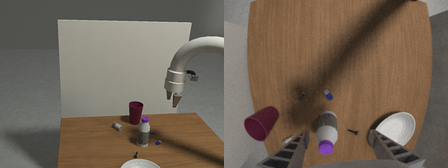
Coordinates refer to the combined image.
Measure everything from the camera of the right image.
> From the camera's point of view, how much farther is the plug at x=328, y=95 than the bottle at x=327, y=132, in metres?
0.079 m.
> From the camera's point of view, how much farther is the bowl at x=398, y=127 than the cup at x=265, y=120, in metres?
0.104 m.
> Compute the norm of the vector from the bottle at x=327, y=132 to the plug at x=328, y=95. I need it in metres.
0.109 m.
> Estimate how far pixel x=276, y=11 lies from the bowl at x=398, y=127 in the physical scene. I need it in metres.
0.542 m.
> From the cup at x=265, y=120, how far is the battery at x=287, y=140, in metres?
0.129 m.
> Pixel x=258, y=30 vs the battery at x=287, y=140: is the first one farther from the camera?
No.
